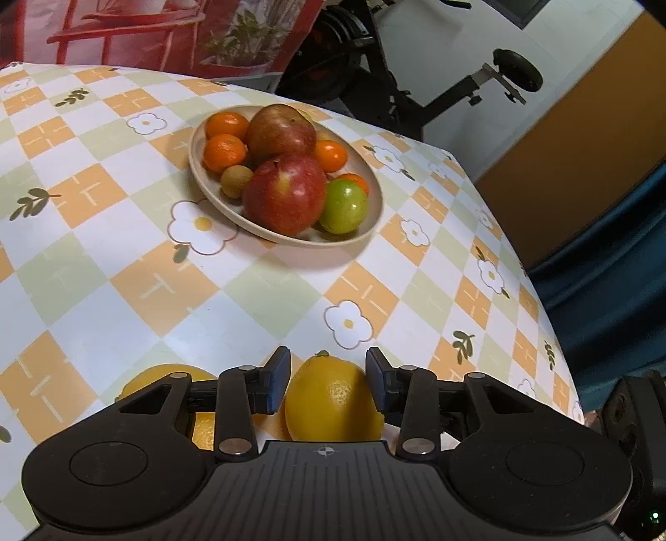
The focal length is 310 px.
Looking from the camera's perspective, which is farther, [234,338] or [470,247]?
[470,247]

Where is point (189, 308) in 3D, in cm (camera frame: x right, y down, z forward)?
(-9.1, 1.6, 18.8)

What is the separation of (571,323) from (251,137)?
777 mm

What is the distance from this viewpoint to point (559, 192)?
2.163ft

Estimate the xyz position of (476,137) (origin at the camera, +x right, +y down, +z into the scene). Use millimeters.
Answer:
(676, -671, 1200)

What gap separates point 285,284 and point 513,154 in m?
0.803

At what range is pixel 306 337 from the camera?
0.718ft

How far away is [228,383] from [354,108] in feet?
4.413

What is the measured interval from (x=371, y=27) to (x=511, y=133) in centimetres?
75.2

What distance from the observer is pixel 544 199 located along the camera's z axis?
699 mm

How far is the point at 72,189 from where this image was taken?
0.176 m

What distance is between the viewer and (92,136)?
0.676 feet

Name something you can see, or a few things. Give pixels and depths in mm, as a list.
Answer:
- exercise bike (374, 62): 989 mm
- beige plate (196, 162): 221 mm

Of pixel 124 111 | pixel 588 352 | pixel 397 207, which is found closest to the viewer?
pixel 124 111

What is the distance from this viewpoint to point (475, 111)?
44.55 inches

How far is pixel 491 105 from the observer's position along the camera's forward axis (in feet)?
3.534

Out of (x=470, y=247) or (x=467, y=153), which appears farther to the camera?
(x=467, y=153)

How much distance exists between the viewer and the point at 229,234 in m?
0.232
